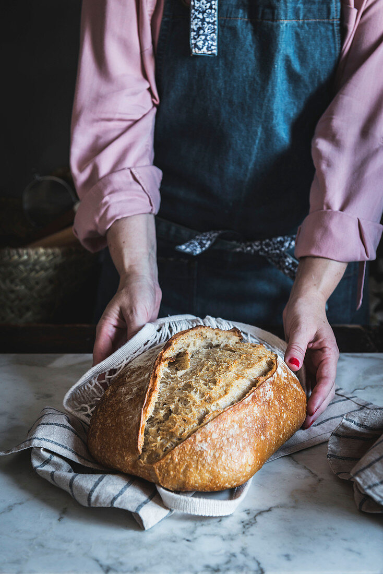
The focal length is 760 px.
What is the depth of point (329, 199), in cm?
101.8
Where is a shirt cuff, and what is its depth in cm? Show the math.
Pixel: (115, 203)
Endpoints: (75, 235), (160, 170)
Apparent span = sqrt((160 - 75)^2 + (235 - 170)^2) = 107 px
Real span ≈ 15.2 cm
Depth = focal length * real span / apparent span = 760 * 15.2 / 107 = 108.0 cm
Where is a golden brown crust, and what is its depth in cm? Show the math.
Pixel: (210, 441)
Endpoints: (90, 427), (303, 420)
Apparent span = sqrt((303 - 90)^2 + (427 - 420)^2) = 213 px
Real span ≈ 23.0 cm
Depth = focal length * real span / apparent span = 760 * 23.0 / 213 = 82.1 cm
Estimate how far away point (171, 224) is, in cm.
122.1
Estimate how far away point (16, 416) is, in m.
0.954
